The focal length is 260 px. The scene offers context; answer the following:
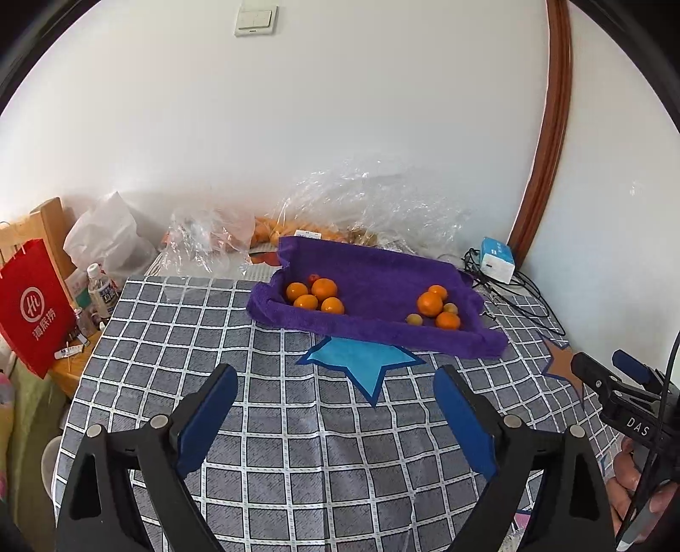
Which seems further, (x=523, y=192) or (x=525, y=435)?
(x=523, y=192)

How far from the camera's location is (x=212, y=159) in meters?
0.49

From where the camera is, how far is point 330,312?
0.37m

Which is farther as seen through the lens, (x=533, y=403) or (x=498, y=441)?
(x=533, y=403)

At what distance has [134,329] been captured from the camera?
0.991ft

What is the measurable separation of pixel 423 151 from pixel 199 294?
1.852 ft

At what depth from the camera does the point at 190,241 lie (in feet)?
1.36

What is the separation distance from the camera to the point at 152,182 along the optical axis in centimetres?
49.3

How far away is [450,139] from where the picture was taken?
1.667 feet

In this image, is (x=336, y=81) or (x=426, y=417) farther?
(x=336, y=81)

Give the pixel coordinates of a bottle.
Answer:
(99,289)

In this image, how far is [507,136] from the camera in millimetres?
493

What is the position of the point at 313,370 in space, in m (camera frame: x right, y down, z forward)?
(-0.027, 0.092, 0.308)

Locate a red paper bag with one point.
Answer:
[33,306]

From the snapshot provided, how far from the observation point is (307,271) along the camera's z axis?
46.9cm

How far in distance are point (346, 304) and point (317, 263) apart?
118 millimetres

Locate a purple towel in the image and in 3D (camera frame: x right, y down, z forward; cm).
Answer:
[374,271], at (7.4, -4.4, 49.8)

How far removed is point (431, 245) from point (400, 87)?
1.263 feet

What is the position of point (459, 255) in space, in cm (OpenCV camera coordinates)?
(33.4, -10.6, 64.5)

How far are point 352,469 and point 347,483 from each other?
1.6 centimetres
